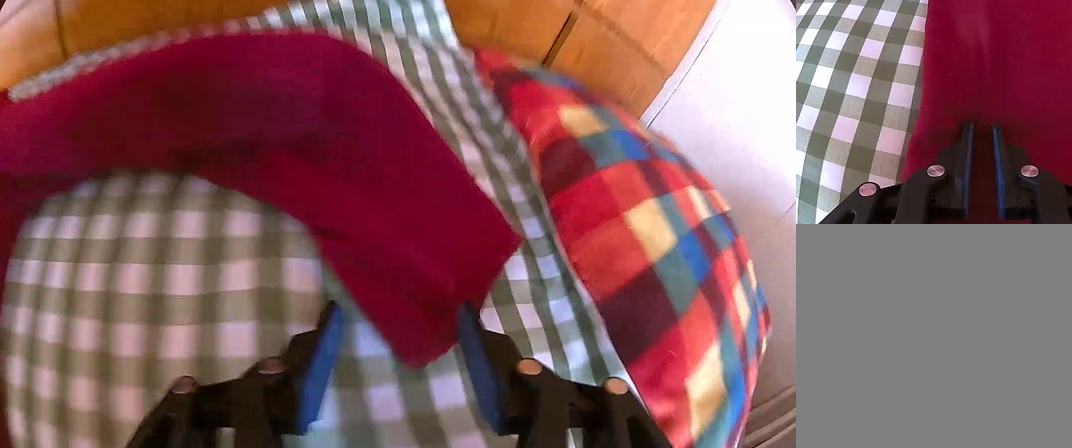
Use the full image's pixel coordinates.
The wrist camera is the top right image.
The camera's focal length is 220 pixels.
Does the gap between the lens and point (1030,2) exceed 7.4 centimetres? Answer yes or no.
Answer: yes
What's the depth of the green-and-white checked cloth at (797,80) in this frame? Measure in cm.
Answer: approximately 12.5 centimetres
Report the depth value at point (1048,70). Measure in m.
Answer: approximately 0.119 metres
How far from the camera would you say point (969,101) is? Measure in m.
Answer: approximately 0.117 metres
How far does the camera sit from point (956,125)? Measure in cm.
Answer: approximately 11.3 centimetres
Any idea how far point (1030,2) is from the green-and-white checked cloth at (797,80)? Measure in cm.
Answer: approximately 17.4 centimetres
